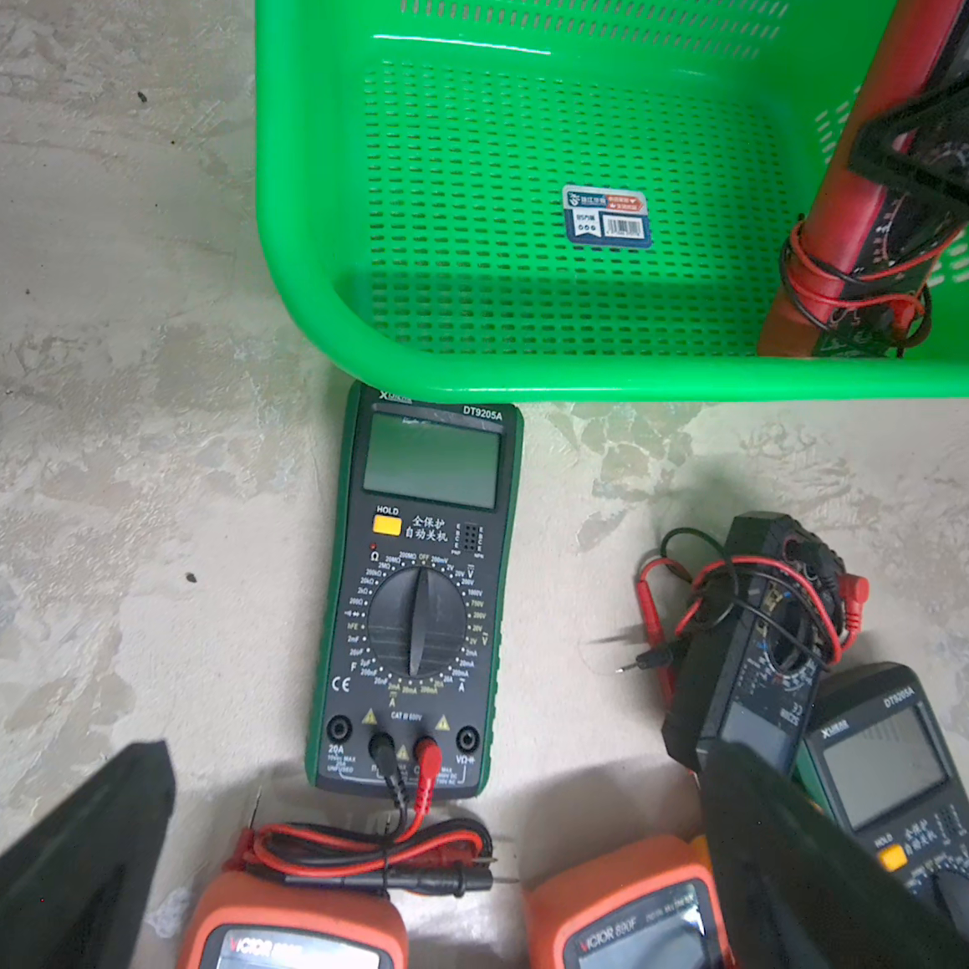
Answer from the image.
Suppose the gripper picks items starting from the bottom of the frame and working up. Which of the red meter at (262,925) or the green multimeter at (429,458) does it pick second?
The green multimeter
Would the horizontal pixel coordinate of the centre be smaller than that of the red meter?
No
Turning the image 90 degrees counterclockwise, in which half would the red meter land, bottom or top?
Bottom
